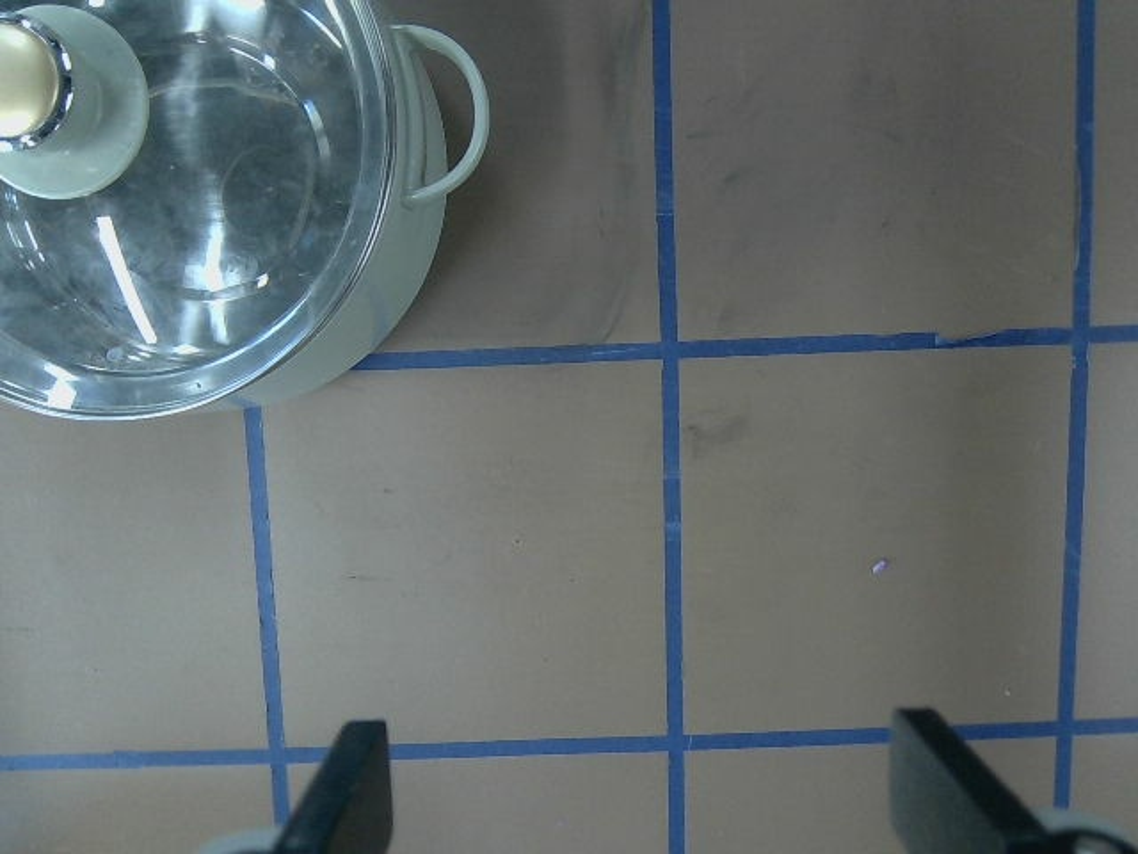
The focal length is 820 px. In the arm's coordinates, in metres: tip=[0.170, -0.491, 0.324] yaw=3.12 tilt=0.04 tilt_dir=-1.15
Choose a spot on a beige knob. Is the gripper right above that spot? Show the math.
Beige knob: pixel (29, 75)
Where the gripper would land: (604, 492)
Gap right in the image ≈ -0.196 m
Gap up in the image ≈ 0.174 m
Image right, in the arm's axes = (cos(yaw), sin(yaw)) = (cos(3.12), sin(3.12)) = (-1.000, 0.022)
Image up, in the arm's axes = (-sin(yaw), cos(yaw)) = (-0.022, -1.000)
Move = gap right * image right + gap up * image up = -0.196 * (-1.000, 0.022) + 0.174 * (-0.022, -1.000) = (0.192, -0.178) m
Target = tip + move = (0.170, -0.491) + (0.192, -0.178) = (0.362, -0.669) m
Length of the move = sqrt(0.192^2 + (-0.178)^2) = 0.262 m
Lined up (within 0.02 m)? 0.262 >= 0.02, so no
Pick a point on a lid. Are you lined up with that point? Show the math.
Lid: pixel (196, 200)
Where the gripper would land: (604, 492)
Gap right in the image ≈ -0.173 m
Gap up in the image ≈ 0.146 m
Image right, in the arm's axes = (cos(yaw), sin(yaw)) = (cos(3.12), sin(3.12)) = (-1.000, 0.022)
Image up, in the arm's axes = (-sin(yaw), cos(yaw)) = (-0.022, -1.000)
Move = gap right * image right + gap up * image up = -0.173 * (-1.000, 0.022) + 0.146 * (-0.022, -1.000) = (0.170, -0.150) m
Target = tip + move = (0.170, -0.491) + (0.170, -0.150) = (0.340, -0.641) m
Length of the move = sqrt(0.170^2 + (-0.150)^2) = 0.227 m
Lined up (within 0.02 m)? 0.227 >= 0.02, so no
